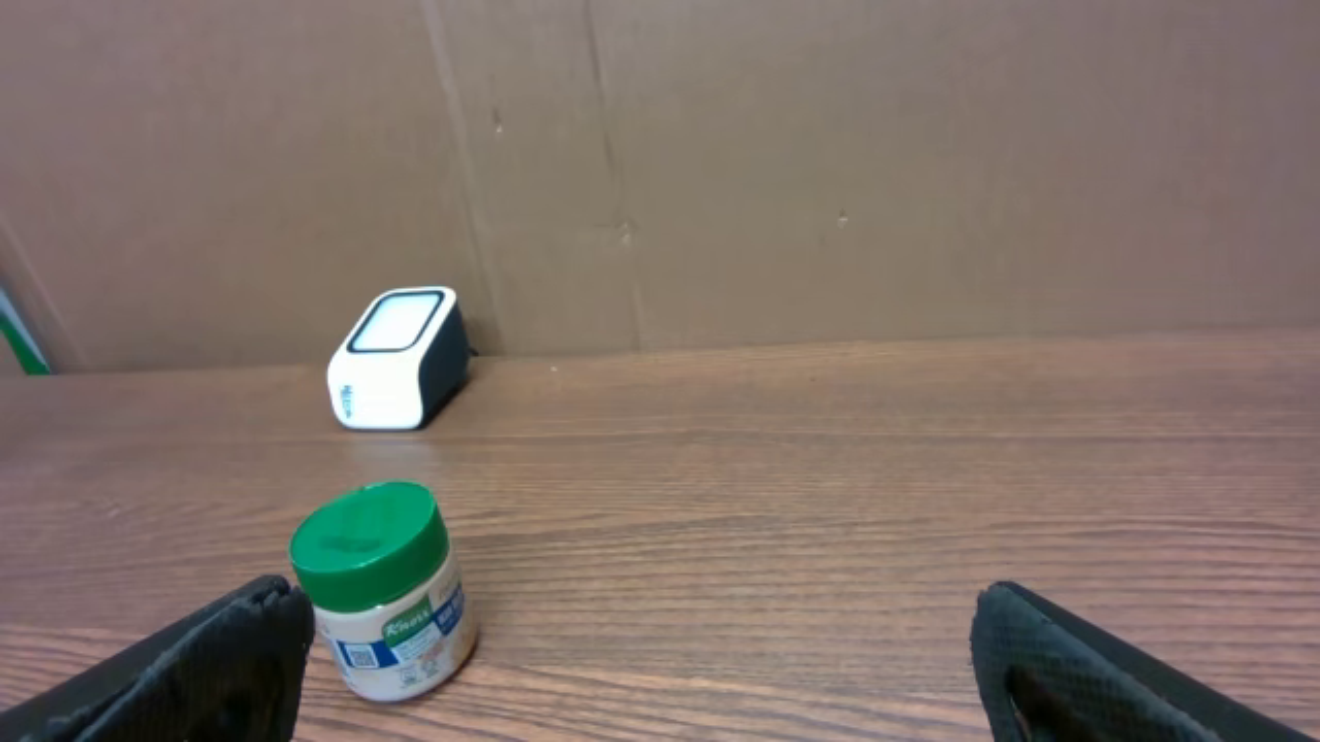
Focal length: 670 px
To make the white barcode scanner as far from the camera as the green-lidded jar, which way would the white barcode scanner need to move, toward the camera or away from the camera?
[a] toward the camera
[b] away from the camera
a
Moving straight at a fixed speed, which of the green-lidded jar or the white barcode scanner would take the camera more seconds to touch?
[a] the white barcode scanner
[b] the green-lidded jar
a
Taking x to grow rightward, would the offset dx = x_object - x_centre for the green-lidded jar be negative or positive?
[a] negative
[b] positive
a
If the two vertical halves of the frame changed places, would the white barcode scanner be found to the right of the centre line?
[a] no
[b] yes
b
